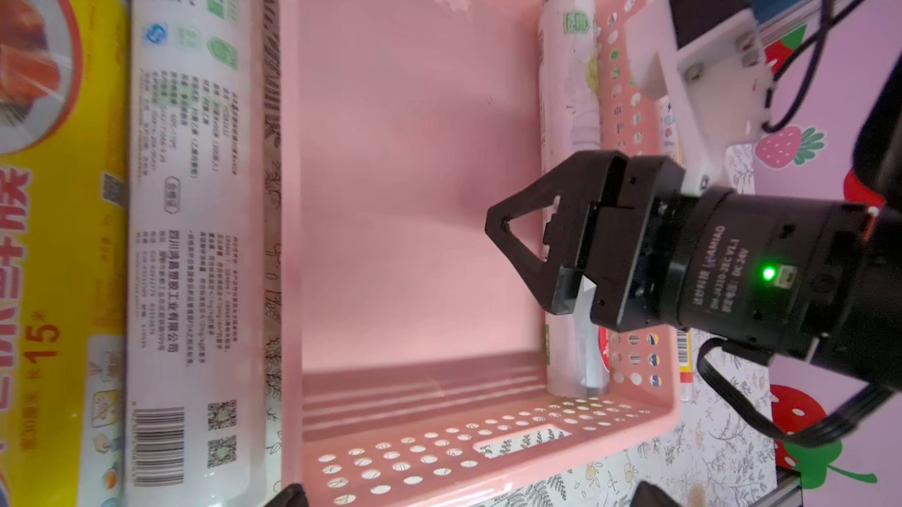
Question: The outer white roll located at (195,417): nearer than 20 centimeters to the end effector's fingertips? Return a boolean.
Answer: True

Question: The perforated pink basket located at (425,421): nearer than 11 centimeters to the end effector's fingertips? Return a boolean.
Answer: False

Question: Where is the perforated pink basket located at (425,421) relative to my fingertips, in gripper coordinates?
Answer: Left: 3.5 centimeters, then down: 8.4 centimeters, then forward: 10.9 centimeters

